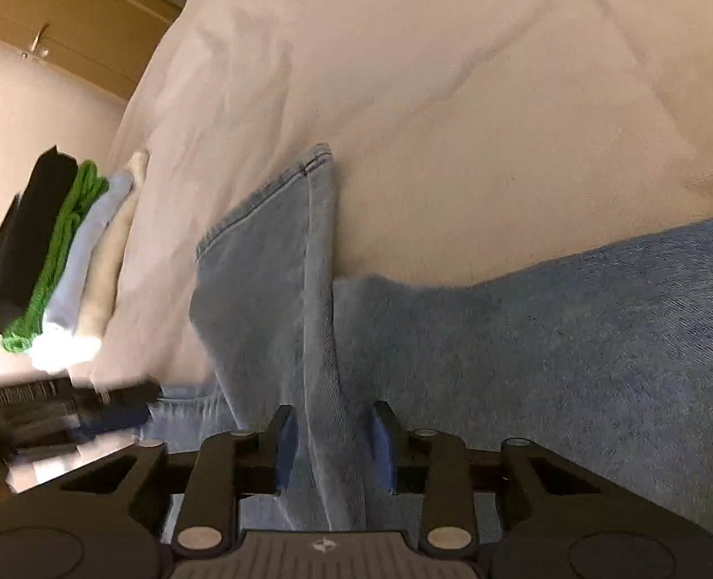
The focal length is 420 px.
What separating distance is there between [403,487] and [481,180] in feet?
0.453

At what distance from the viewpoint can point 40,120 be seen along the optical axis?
1242mm

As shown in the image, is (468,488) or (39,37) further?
(39,37)

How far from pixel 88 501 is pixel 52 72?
2000mm

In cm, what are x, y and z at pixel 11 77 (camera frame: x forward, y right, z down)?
(110.8, -136.6, -91.5)

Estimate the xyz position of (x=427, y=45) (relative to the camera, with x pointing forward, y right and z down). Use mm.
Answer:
(228, 46, -152)

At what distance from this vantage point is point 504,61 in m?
0.193

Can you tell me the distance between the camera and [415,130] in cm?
21.6

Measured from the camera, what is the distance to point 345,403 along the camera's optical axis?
6.06 inches

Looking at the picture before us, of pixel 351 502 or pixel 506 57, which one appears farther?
pixel 506 57

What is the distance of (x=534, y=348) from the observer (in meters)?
0.129

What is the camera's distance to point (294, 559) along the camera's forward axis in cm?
4.9

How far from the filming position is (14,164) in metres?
1.154

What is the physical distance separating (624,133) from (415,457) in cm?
15.6

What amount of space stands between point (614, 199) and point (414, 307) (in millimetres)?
92

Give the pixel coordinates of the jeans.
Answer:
[583,344]

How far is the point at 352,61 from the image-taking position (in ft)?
0.874

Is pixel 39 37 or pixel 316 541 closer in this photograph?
pixel 316 541
